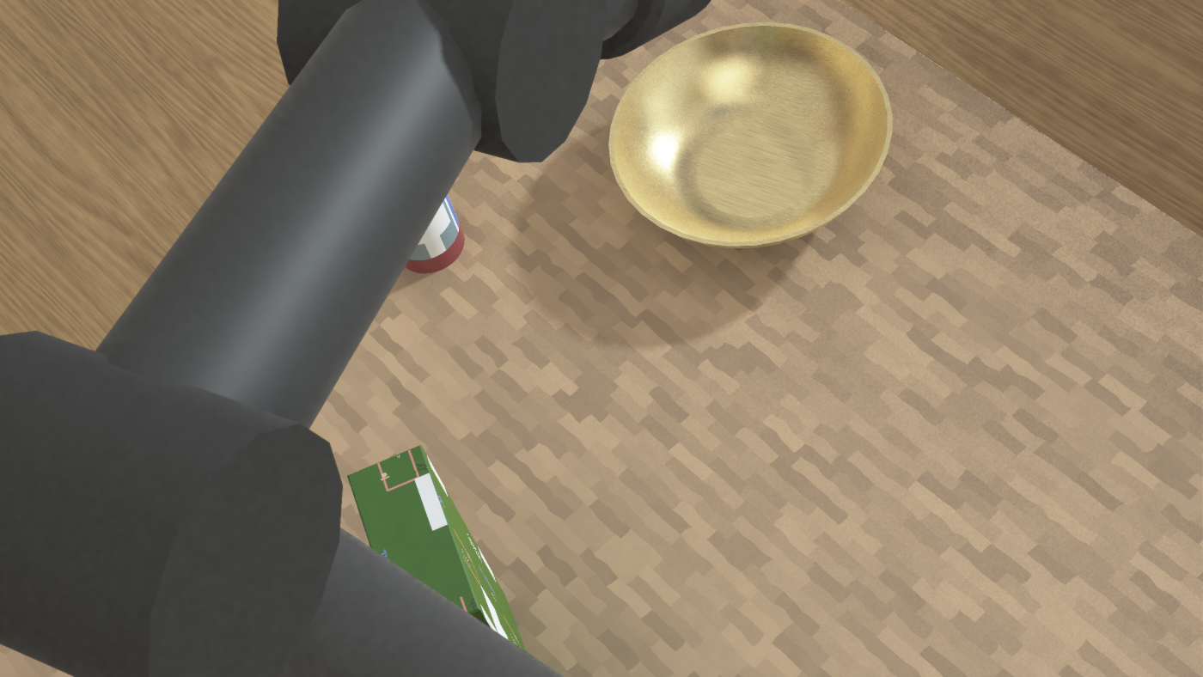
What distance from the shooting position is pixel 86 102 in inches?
88.34

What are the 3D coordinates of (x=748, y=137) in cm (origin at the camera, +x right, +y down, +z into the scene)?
(9.4, -13.0, 110.3)

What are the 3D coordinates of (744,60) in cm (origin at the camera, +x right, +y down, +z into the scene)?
(9.3, -18.0, 110.9)

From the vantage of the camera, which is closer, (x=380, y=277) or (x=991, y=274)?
(x=380, y=277)

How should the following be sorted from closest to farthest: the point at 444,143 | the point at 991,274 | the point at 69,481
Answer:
the point at 69,481
the point at 444,143
the point at 991,274

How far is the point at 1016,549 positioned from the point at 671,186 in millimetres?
320

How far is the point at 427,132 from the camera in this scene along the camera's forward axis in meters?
0.46

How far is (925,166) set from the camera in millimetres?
1070

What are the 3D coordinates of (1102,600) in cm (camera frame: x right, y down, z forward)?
(26.3, 13.8, 90.1)

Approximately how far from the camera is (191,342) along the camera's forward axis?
388 mm

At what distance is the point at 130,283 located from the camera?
206.7cm

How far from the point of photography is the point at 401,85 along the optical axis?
0.46 metres

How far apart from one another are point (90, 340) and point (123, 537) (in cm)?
176.3

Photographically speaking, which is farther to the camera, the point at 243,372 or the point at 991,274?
the point at 991,274

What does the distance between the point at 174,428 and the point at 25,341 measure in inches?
2.09

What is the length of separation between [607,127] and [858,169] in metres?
0.18

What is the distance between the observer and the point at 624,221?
1.09 meters

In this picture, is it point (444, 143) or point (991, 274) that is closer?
point (444, 143)

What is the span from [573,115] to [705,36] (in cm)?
59.1

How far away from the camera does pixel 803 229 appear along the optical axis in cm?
100.7

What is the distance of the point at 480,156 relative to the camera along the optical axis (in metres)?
1.14

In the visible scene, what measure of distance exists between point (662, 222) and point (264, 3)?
1392 millimetres

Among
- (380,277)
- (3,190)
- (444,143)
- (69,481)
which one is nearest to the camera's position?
(69,481)
